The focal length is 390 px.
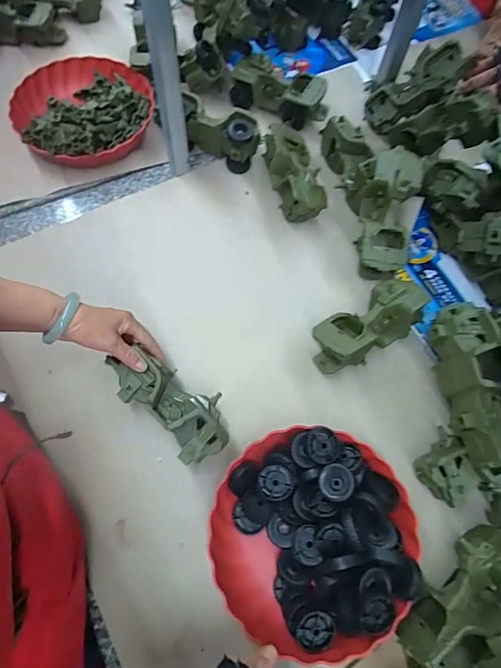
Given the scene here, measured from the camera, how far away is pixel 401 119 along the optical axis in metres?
0.743

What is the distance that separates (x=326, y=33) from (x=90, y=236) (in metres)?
0.721

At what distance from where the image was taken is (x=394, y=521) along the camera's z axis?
48.7 cm

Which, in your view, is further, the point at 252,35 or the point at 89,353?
the point at 252,35

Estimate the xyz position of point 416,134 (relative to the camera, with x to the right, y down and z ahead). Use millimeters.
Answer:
(291, -350, 689)

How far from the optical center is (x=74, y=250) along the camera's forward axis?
2.242 ft

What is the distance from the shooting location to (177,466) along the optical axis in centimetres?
53.0

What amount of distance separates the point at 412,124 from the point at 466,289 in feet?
1.009

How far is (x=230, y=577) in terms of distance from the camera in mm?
479

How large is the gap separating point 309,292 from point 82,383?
38.7 cm

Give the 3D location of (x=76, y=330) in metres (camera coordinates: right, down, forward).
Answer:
(-0.197, -0.004, 0.446)

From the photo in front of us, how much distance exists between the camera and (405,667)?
0.449 meters

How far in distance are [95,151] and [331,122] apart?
0.411 metres

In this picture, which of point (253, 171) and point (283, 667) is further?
point (253, 171)

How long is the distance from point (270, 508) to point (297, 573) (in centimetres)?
7.6

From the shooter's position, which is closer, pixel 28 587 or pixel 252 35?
pixel 28 587

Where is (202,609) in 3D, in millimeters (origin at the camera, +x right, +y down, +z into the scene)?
(-57, 325, 465)

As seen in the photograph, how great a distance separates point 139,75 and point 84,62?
0.128m

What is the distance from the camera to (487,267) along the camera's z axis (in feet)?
1.983

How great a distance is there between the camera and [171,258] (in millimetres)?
710

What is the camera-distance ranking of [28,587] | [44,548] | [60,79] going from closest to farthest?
[28,587], [44,548], [60,79]

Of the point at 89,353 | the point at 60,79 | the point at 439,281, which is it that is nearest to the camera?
the point at 89,353

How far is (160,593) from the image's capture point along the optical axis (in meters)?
0.475
